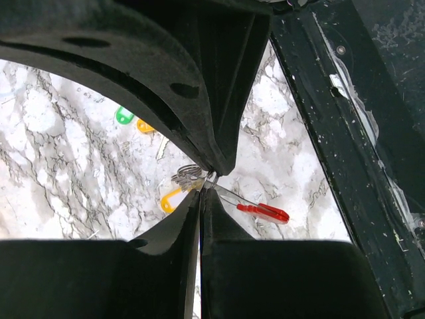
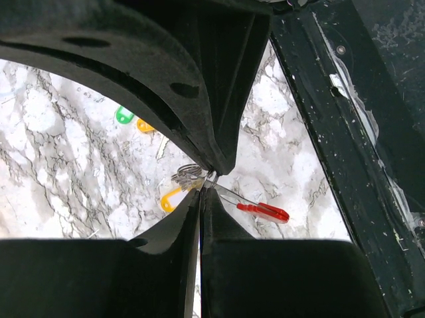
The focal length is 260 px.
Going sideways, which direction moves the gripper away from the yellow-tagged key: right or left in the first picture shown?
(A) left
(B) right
B
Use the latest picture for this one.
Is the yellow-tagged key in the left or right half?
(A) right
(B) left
B
